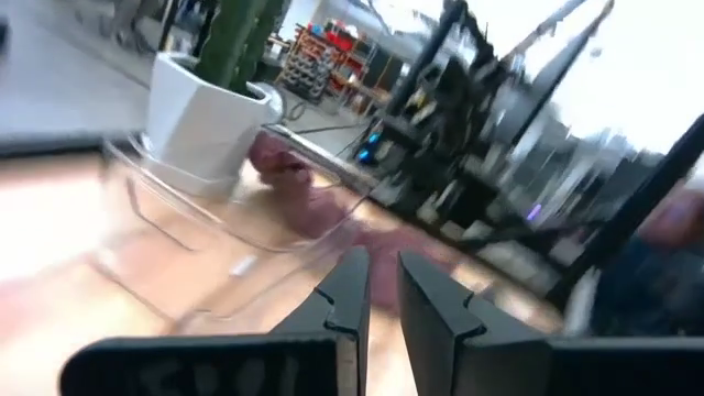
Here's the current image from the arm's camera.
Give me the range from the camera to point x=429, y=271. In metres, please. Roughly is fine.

approx. 0.09 m

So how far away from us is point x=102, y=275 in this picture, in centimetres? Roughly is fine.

approx. 26 cm

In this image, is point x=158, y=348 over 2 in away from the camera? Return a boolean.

false

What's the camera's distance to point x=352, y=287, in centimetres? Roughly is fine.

approx. 8 cm

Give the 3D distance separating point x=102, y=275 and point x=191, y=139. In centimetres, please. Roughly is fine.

approx. 21 cm

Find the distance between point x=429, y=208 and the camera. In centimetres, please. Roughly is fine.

approx. 81 cm

